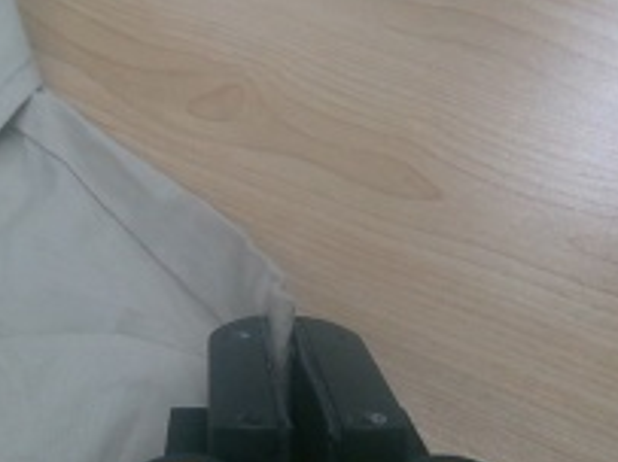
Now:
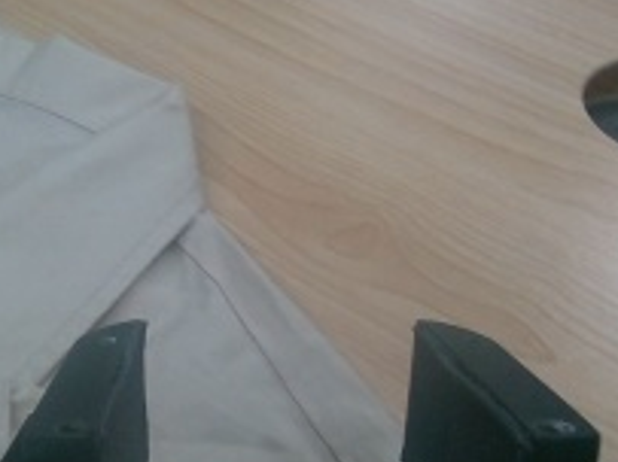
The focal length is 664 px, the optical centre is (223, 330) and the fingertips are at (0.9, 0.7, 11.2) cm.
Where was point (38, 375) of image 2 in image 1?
out of view
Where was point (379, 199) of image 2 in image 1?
[241, 58]
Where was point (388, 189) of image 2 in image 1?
[250, 47]
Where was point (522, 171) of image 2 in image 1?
[388, 13]
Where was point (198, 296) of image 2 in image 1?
[44, 179]
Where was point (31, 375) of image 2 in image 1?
out of view
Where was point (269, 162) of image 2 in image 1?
[114, 33]
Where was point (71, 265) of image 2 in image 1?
out of view
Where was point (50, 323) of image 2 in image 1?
out of view
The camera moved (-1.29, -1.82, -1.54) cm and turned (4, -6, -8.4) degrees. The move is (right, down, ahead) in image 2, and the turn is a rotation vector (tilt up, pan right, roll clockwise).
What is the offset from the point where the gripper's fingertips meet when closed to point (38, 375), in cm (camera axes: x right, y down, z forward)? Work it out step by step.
Same point in image 1: out of view, so can't triangulate
Depth ~ 15.4 cm
Right of the camera = (x - centre x) * depth / focal length = (38 - 223) * 15.4 / 664 = -4.3 cm
Down from the camera = (y - centre y) * depth / focal length = (375 - 330) * 15.4 / 664 = 1.0 cm
Offset = (right, down, depth) - fingertips = (-4.3, 1.0, 15.4) - (0.9, 0.7, 11.2) = (-5.2, 0.3, 4.2) cm
If I closed now, would that point be between the fingertips? no
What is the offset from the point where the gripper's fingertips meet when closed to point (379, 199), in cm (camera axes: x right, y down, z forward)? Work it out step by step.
Same point in image 1: (241, 58)
Lens distortion: small
Without the rotation = (241, 58) rotated by (-4, 6, 8.4) degrees = (345, 118)
Disparity in y = 118 - 199 = -81 px
Pixels from centre = 118 - 330 = -212 px
Depth = (focal length * move down - pixels from centre * move ahead) / disparity = (664 * (-1.82) - (-212) * (-1.54)) / (-81) = (-1208.48 - 326.48) / (-81) = -1534.96 / (-81) = 19.0 cm
Right of the camera = (x - centre x) * depth / focal length = (379 - 223) * 19.0 / 664 = 4.5 cm
Down from the camera = (y - centre y) * depth / focal length = (199 - 330) * 19.0 / 664 = -3.7 cm
Offset = (right, down, depth) - fingertips = (4.5, -3.7, 19.0) - (0.9, 0.7, 11.2) = (3.6, -4.4, 7.8) cm
If I closed now, would that point be between the fingertips? no
